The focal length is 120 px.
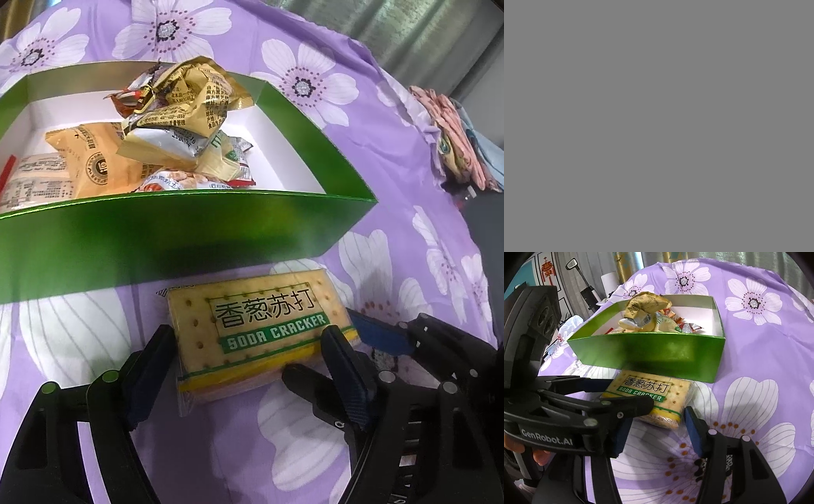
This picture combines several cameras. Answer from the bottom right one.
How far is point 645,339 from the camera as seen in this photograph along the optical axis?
12.6cm

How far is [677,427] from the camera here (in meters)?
0.104

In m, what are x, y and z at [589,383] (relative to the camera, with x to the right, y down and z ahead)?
(-0.093, 0.006, 0.137)

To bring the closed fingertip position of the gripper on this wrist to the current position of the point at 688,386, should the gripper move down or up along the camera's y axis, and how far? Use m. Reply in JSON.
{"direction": "up", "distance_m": 0.028}

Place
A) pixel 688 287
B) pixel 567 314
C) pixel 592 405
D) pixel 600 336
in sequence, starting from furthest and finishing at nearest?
1. pixel 567 314
2. pixel 688 287
3. pixel 600 336
4. pixel 592 405

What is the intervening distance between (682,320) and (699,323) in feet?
0.137

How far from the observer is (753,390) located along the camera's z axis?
12.6 centimetres

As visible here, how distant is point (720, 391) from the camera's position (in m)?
0.138

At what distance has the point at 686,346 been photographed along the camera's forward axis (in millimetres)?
118

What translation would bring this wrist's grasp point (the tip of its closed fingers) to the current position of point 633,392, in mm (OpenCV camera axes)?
(-30, -20, 3)

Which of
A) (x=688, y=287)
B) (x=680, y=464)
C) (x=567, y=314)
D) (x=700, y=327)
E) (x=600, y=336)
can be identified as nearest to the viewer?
(x=680, y=464)

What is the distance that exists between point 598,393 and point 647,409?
0.104 metres

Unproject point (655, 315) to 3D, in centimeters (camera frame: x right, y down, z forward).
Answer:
(-0.7, -9.9, 16.7)

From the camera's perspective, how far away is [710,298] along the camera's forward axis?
209 mm

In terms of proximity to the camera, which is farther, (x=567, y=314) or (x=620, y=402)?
(x=567, y=314)

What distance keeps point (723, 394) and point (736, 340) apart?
0.471 ft

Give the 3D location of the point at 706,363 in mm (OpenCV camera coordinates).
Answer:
(53, -17, 126)

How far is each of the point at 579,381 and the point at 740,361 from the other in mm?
240

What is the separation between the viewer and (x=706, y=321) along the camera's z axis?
0.255m

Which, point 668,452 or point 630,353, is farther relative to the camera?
point 630,353

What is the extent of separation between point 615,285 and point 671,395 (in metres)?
1.239

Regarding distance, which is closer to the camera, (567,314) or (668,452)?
(668,452)

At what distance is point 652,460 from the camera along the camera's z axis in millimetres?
99

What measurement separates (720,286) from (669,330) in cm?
37.0

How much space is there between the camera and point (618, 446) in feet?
0.216

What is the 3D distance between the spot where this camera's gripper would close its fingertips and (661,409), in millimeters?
20

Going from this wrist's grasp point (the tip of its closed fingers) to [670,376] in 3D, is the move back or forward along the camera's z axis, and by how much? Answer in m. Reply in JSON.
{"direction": "forward", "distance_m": 0.036}
